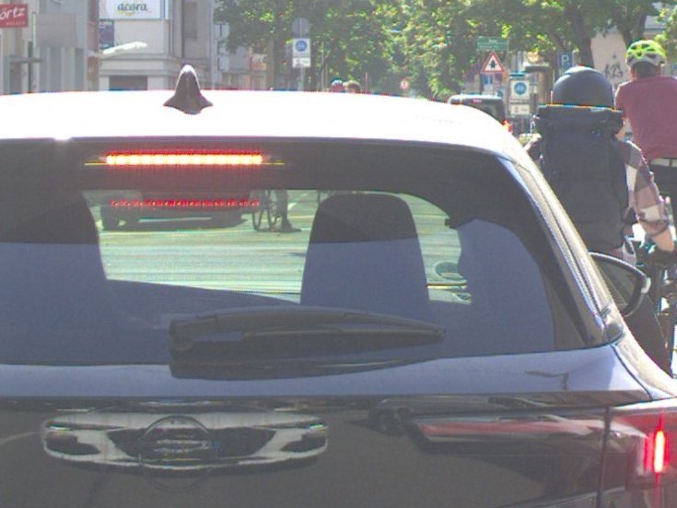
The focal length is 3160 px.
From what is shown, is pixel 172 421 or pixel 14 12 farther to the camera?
pixel 14 12

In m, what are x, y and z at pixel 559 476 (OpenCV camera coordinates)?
(0.32, 0.32, 4.63)

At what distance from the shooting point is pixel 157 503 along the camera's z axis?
459 cm

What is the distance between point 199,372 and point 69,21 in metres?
66.7

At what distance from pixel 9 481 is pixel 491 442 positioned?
2.27ft

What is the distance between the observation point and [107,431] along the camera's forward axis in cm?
452

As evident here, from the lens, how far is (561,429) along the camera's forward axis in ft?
15.0

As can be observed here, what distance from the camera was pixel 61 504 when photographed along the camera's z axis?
14.9 feet

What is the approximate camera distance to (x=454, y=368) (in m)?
4.71

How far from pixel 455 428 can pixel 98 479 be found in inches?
22.2

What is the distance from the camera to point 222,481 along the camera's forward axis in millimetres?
4552

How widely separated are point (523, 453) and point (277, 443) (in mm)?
414

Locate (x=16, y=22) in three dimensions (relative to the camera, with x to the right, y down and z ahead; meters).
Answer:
(-6.38, -4.54, 62.49)

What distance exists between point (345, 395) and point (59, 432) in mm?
427

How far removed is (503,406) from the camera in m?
4.78

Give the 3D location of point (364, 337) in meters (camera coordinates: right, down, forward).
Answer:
(0.04, 0.13, 4.78)

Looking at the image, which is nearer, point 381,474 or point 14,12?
point 381,474

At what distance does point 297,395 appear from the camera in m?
4.62

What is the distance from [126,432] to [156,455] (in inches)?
2.2

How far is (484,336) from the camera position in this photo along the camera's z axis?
4.73m

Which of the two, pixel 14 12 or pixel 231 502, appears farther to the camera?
pixel 14 12
